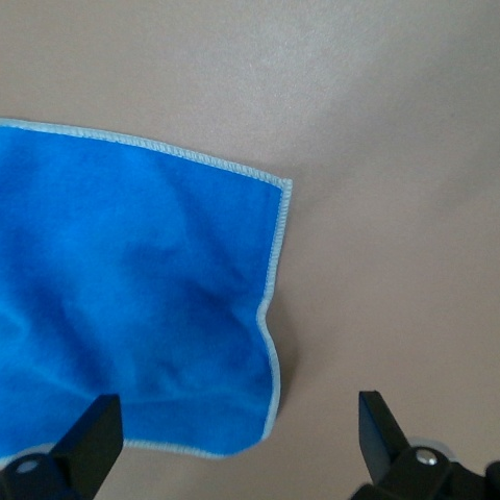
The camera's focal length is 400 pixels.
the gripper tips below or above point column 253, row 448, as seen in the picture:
above
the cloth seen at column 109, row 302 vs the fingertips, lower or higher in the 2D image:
higher
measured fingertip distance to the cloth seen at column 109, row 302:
129 millimetres
